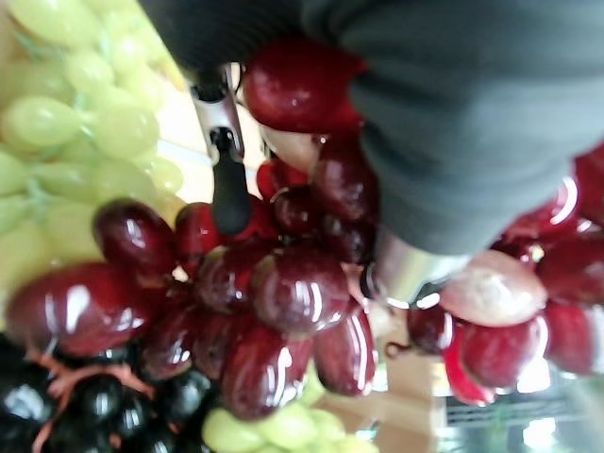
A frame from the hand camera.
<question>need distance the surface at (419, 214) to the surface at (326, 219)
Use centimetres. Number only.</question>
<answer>3.5</answer>
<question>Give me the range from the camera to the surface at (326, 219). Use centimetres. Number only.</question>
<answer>8.4</answer>
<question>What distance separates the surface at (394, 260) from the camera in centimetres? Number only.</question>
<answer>6.7</answer>
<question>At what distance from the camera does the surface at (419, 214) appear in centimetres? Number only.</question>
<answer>5.3</answer>
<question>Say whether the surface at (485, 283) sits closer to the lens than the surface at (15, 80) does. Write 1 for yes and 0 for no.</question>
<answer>1</answer>
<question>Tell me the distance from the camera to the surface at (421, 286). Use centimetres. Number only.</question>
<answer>7.1</answer>
